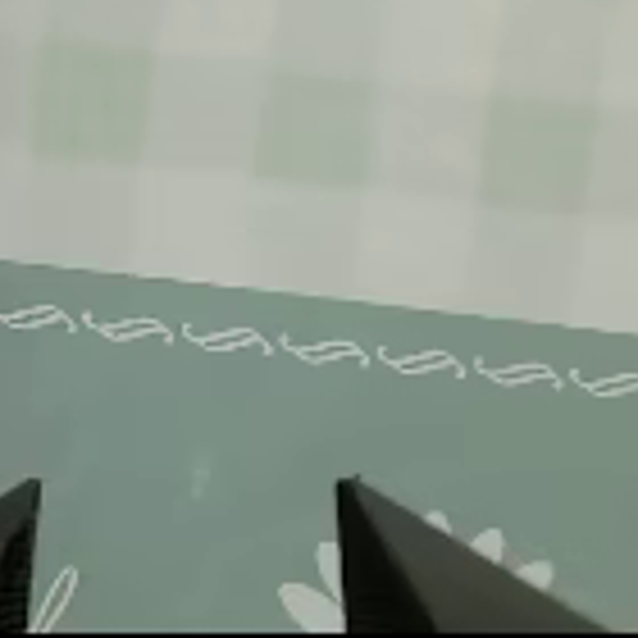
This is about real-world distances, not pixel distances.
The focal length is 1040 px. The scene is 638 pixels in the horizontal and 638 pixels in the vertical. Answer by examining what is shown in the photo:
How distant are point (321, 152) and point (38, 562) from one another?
179 mm

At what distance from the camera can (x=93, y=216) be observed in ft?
1.20

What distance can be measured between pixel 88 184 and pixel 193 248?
0.144 ft

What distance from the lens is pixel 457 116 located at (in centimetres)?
38.3

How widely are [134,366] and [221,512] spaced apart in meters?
0.06

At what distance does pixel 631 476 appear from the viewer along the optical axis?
15.74 inches

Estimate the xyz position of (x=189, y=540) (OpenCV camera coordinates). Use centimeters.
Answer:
(-4.7, 8.0, 37.6)

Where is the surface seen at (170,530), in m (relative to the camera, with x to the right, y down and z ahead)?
(-0.053, 0.077, 0.375)

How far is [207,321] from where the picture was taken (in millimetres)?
374

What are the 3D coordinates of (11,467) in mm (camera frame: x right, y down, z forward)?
(-110, 53, 365)

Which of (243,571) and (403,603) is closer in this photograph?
(403,603)

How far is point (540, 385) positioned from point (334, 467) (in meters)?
0.08

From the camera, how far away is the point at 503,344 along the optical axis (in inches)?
15.38

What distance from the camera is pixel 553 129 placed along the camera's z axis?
389mm

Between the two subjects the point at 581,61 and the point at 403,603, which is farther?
the point at 581,61

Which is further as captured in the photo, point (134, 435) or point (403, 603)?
point (134, 435)

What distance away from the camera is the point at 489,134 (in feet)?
1.26

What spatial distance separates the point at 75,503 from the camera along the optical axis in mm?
369

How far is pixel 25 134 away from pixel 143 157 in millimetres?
43

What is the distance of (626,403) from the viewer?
1.308 feet

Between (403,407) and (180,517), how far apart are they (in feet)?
0.29
